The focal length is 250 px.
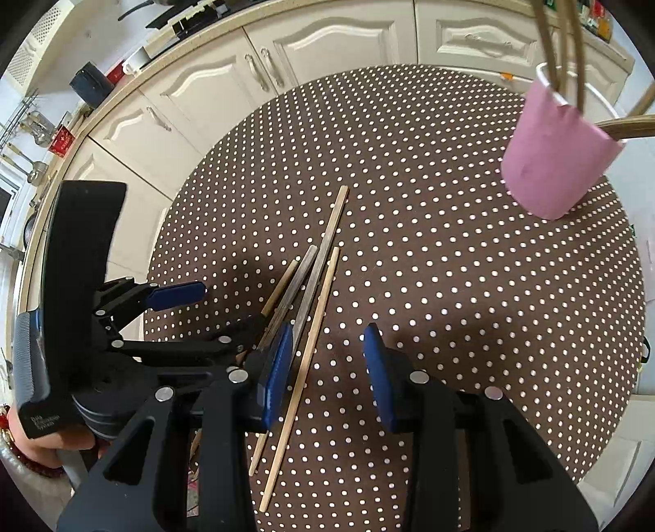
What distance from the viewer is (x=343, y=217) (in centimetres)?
19.5

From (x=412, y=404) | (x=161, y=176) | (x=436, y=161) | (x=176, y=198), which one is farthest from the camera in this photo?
(x=161, y=176)

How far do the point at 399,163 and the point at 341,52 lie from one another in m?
0.519

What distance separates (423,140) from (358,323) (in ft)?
0.565

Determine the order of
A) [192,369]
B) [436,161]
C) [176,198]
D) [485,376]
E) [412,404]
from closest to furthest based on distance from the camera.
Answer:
1. [412,404]
2. [192,369]
3. [485,376]
4. [436,161]
5. [176,198]

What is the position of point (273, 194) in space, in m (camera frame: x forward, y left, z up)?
(0.219, 0.048, 0.065)

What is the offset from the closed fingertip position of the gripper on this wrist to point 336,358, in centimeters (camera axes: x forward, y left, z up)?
(3.4, -0.6, -2.6)

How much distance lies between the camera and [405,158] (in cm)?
19.9

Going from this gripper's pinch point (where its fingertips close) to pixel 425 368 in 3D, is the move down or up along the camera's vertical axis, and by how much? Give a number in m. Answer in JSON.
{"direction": "down", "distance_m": 0.030}

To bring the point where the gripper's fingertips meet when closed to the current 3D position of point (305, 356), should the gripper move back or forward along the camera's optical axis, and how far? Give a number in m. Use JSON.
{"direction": "forward", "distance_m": 0.038}

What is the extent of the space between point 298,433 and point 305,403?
0.026 meters

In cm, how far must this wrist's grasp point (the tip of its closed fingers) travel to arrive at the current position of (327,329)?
4.3

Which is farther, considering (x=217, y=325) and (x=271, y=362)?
(x=217, y=325)

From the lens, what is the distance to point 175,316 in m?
0.208

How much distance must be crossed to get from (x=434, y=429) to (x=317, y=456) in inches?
5.28

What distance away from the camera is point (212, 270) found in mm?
212

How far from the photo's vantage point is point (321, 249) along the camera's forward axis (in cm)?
18.9

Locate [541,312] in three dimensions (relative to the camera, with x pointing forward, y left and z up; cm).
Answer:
(13.3, -15.9, -3.3)

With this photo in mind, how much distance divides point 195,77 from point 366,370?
31.53 inches

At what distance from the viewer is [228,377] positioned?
72 millimetres

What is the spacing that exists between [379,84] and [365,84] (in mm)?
17

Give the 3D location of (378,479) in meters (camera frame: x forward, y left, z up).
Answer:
(0.127, -0.036, -0.149)

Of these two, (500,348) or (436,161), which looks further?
(436,161)

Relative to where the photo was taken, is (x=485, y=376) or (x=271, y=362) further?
(x=485, y=376)

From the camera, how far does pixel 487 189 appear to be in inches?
6.76

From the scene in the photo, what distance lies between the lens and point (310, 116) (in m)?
0.245

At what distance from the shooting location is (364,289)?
17.4cm
